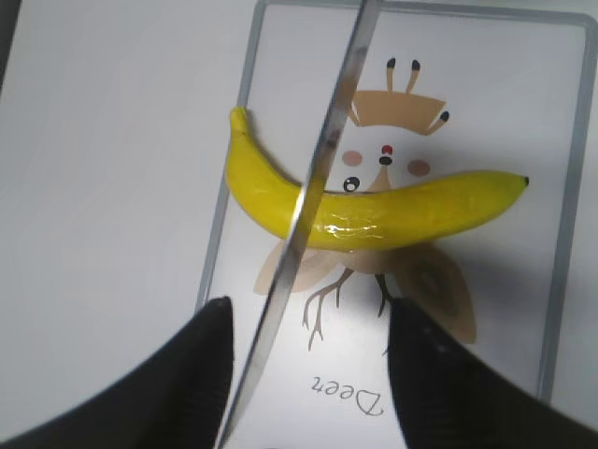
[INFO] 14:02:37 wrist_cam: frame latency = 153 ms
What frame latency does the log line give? 153 ms
How much distance separates the camera from the banana at (392, 215) (cm)? About 25.4 centimetres
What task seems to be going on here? A long, thin grey tool is being held over a banana, perhaps to cut it.
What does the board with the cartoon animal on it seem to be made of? Probably plastic
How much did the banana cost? Can't tell from the photo
Less than 60 centimetres between the lens and the surface at (237, 228)? Yes
